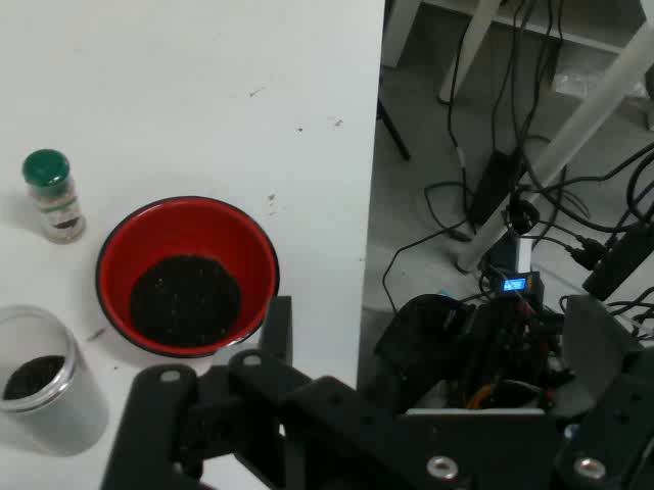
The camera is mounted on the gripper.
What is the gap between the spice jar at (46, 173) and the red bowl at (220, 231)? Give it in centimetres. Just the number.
4.2
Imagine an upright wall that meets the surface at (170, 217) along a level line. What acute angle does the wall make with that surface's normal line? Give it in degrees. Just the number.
69
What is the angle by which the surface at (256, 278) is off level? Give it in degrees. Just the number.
70
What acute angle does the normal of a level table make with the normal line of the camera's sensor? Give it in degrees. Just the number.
29
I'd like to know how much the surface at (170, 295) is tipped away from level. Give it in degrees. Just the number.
18
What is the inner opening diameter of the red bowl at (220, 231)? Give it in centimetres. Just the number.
14.2
